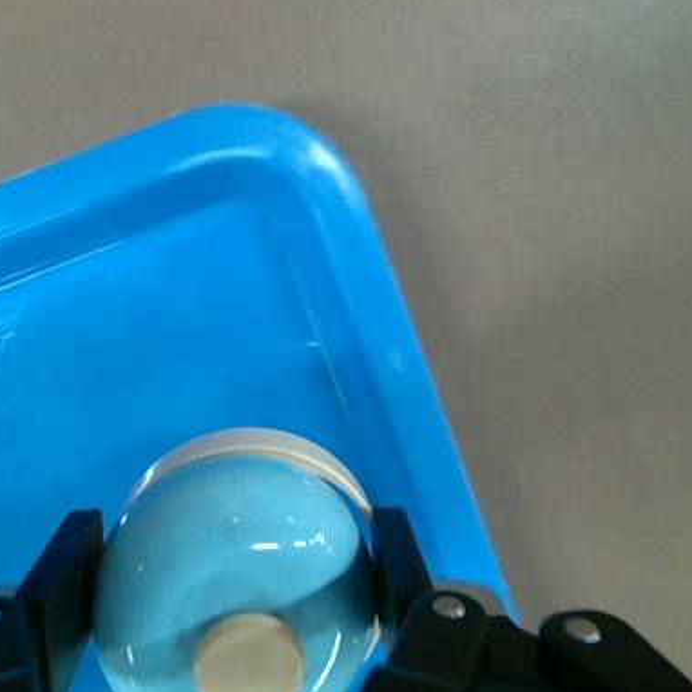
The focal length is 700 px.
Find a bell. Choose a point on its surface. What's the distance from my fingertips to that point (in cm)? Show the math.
Where the fingertips would meet: pixel (234, 538), depth ≈ 16.4 cm
Bell: pixel (230, 542), depth ≈ 12.8 cm
Forward = object depth - fingertip depth = 12.8 - 16.4 = -3.6 cm
Right of the fingertips ≈ 0.2 cm
Down from the fingertips ≈ -1.2 cm
Distance = √(forward² + right² + down²) = √((-3.6)² + 0.2² + (-1.2)²) = 3.8 cm
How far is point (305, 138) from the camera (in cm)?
18.3
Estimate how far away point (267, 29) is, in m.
0.211
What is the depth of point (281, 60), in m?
0.212
